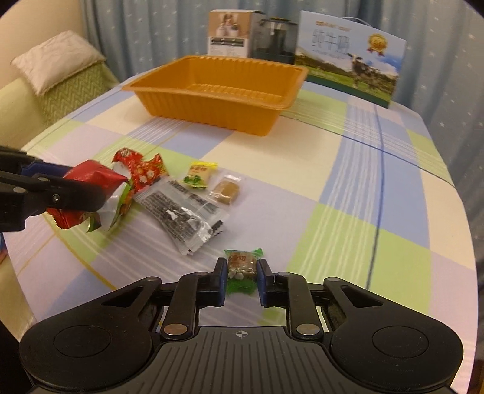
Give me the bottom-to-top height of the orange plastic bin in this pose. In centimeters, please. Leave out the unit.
6.4
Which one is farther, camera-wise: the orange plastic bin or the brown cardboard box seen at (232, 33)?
brown cardboard box
